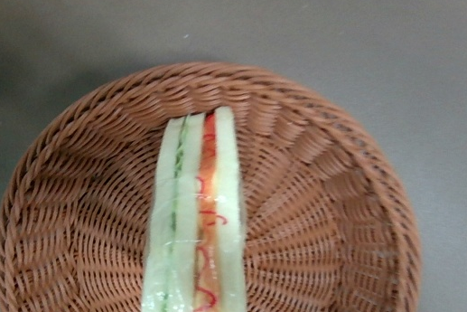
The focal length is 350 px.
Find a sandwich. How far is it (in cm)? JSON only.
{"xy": [197, 232], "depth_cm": 19.1}
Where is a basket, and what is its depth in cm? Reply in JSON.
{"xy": [61, 232], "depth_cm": 25.3}
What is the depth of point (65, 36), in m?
0.264
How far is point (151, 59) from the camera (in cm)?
26.6
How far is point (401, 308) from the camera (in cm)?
23.8
